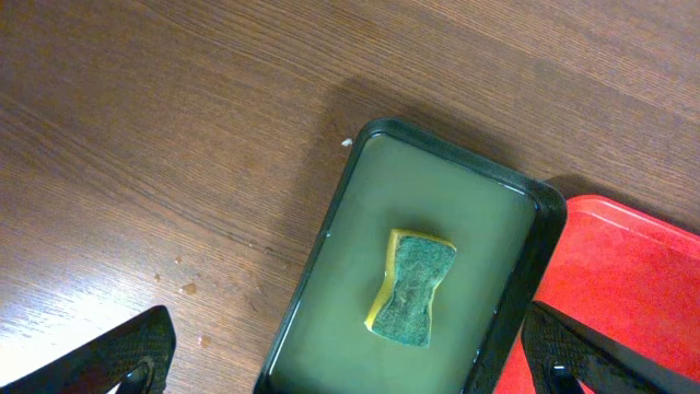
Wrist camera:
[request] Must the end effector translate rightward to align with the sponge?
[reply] yes
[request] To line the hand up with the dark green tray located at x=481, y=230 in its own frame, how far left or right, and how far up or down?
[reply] right 12.0cm and down 9.9cm
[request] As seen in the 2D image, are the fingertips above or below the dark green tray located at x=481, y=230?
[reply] below
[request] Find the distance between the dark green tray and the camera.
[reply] 32.7cm
